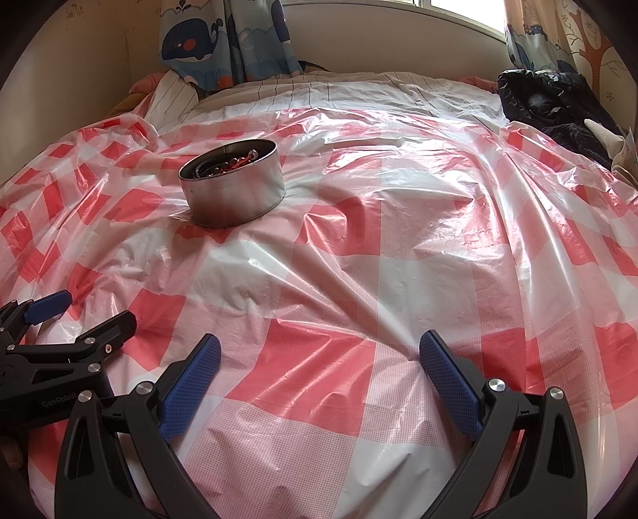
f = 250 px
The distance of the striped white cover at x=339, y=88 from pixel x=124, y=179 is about 62.5 centimetres.
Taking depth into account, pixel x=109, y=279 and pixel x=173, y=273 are 6.7 centimetres apart.
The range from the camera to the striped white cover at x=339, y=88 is 58.4 centimetres.
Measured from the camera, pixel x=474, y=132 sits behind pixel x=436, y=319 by 18.6 centimetres.
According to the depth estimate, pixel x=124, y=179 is 24.9 centimetres from the camera.
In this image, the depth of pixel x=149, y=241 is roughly 17.4 centimetres.
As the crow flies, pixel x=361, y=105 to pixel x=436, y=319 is 59.1 centimetres.
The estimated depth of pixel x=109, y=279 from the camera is 14.7 centimetres.
